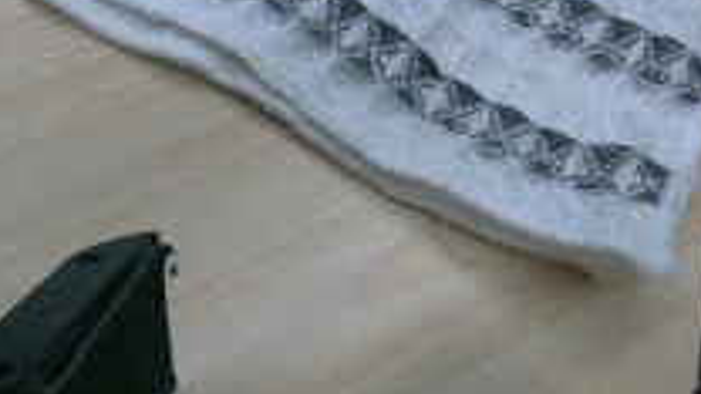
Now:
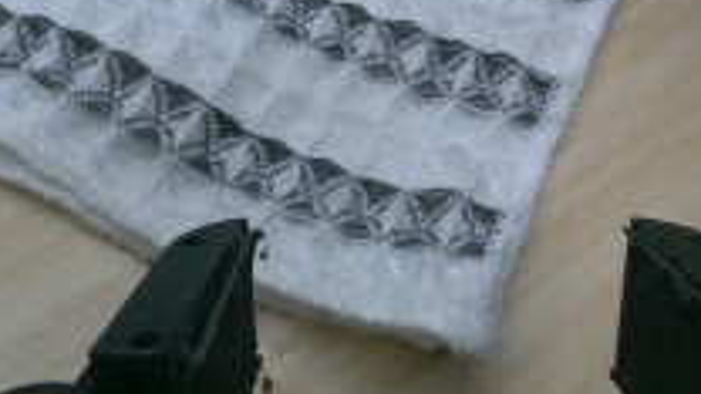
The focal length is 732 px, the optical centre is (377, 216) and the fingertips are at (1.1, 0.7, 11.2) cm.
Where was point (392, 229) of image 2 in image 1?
[573, 174]
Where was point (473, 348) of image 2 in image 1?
[657, 274]
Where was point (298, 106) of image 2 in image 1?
[488, 59]
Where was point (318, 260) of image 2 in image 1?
[511, 189]
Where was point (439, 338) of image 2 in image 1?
[629, 262]
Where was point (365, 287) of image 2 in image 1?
[555, 216]
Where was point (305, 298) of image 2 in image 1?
[502, 217]
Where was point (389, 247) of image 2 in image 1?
[571, 188]
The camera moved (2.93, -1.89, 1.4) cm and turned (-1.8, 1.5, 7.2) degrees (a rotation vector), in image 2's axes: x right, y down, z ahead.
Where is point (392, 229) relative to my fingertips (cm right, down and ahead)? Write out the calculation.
Same point in image 1: (573, 174)
Lens distortion: small
Corrected for the turn = (573, 174) rotated by (1.8, -1.5, -7.2) degrees = (545, 128)
Parallax in x = 545 - 392 = 153 px
Pixels from centre = 545 - 377 = 168 px
Depth = (focal length × move right - pixels from centre × move ahead) / parallax = (732 × 2.93 - 168 × 1.4) / 153 = (2144.76 - 235.2) / 153 = 1909.56 / 153 = 12.5 cm
Right of the camera = (x - centre x) × depth / focal length = (392 - 377) × 12.5 / 732 = 0.3 cm
Down from the camera = (y - centre y) × depth / focal length = (229 - 216) × 12.5 / 732 = 0.2 cm
Offset = (right, down, depth) - fingertips = (0.3, 0.2, 12.5) - (1.1, 0.7, 11.2) = (-0.8, -0.5, 1.3) cm
If I closed now, would that point be between the fingertips? maybe
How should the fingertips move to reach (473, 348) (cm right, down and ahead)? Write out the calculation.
Same point in image 1: (657, 274)
Lens distortion: small
Corrected for the turn = (657, 274) rotated by (1.8, -1.5, -7.2) degrees = (639, 217)
Parallax in x = 639 - 473 = 166 px
Pixels from centre = 639 - 377 = 262 px
Depth = (focal length × move right - pixels from centre × move ahead) / parallax = (732 × 2.93 - 262 × 1.4) / 166 = (2144.76 - 366.8) / 166 = 1777.96 / 166 = 10.7 cm
Right of the camera = (x - centre x) × depth / focal length = (473 - 377) × 10.7 / 732 = 1.4 cm
Down from the camera = (y - centre y) × depth / focal length = (348 - 216) × 10.7 / 732 = 1.9 cm
Offset = (right, down, depth) - fingertips = (1.4, 1.9, 10.7) - (1.1, 0.7, 11.2) = (0.3, 1.2, -0.5) cm
If I closed now, would that point be between the fingertips? maybe
